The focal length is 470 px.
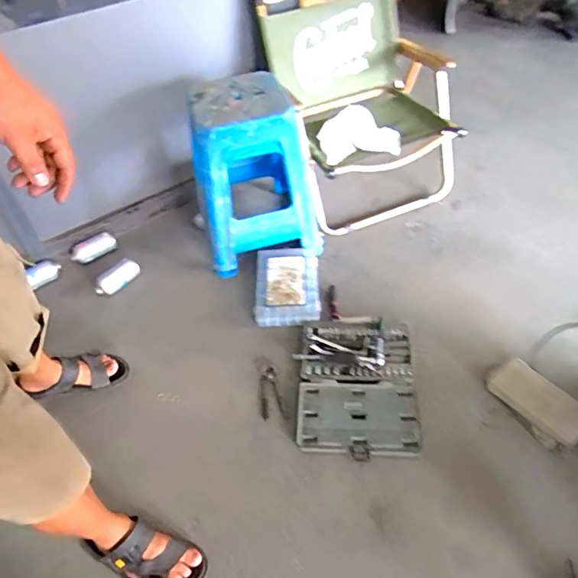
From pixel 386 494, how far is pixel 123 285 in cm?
100.9

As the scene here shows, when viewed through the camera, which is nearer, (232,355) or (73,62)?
(232,355)

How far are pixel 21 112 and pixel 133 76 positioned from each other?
1.572 m

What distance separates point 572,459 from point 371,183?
100.9 cm

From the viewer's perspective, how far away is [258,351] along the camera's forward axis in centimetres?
133.5

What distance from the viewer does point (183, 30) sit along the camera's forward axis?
177.2cm

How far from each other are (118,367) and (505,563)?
0.989 m

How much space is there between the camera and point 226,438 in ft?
3.779

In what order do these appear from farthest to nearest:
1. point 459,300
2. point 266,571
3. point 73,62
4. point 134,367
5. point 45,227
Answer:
point 73,62, point 45,227, point 459,300, point 134,367, point 266,571

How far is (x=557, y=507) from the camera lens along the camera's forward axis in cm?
103.7

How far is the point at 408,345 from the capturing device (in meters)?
1.276

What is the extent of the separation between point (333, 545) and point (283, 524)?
0.114 m

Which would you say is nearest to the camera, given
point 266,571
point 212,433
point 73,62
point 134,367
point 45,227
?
point 266,571

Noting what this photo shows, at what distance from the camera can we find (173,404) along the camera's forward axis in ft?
4.029

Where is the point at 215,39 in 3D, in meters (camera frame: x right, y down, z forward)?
(-0.272, -0.921, 1.720)

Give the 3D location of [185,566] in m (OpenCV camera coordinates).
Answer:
(-0.211, 0.564, 0.950)

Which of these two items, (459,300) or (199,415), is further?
(459,300)

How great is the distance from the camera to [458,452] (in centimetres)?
115.1

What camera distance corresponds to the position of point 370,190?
163.2cm

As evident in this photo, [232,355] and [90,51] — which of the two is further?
[90,51]

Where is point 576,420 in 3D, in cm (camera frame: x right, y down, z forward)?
(65.4, 29.8, 106.0)

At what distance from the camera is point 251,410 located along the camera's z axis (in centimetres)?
119.8

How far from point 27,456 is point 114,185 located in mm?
1338
